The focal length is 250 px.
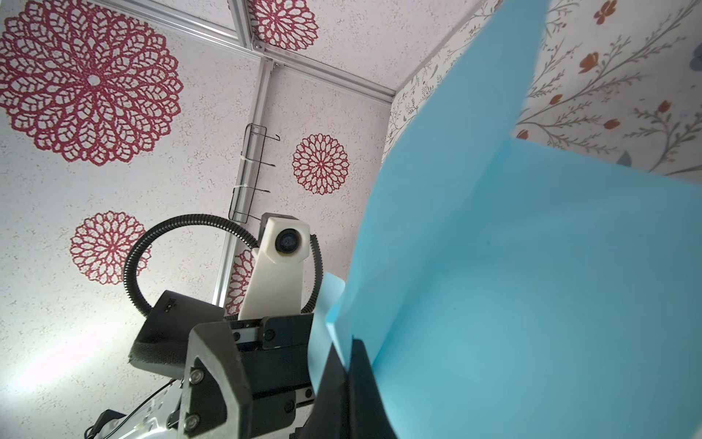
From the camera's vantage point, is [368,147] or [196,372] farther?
[368,147]

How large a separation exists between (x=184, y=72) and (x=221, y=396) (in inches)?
29.21

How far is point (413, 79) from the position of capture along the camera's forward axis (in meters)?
0.585

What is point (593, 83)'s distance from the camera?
0.700 feet

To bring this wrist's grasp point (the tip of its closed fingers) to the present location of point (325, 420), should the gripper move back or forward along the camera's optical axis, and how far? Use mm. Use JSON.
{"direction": "back", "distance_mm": 36}

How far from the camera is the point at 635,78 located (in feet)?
0.611

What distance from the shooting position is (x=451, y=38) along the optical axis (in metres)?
0.449

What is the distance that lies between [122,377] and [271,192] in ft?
1.837

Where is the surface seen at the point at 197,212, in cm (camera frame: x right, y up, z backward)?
(-39.8, 0.3, -64.0)

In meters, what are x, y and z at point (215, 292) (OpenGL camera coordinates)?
(-0.353, -0.193, -0.642)

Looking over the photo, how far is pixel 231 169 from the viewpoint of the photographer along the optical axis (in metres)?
0.659

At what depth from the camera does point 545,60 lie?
261 millimetres

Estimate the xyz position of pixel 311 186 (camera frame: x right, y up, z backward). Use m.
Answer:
(-0.112, 0.074, -0.723)

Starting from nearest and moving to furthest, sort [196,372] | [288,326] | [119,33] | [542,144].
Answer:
[196,372] → [288,326] → [542,144] → [119,33]

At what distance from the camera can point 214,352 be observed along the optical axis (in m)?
0.127

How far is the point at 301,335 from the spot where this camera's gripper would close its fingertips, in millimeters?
112

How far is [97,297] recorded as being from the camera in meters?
0.587

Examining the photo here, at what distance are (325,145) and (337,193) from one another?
5.47 inches

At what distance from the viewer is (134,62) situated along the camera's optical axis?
597 mm

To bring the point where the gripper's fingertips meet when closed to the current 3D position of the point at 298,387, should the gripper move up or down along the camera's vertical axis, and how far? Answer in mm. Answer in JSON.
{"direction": "down", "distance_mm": 74}

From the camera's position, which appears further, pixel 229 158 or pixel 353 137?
pixel 353 137

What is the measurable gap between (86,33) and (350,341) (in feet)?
2.937

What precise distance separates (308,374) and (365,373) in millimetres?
145

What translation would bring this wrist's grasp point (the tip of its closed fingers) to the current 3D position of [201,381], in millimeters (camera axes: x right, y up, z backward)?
(-83, -39, -44)

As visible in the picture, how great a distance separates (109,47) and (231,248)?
0.531 metres

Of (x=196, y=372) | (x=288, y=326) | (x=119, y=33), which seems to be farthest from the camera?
(x=119, y=33)
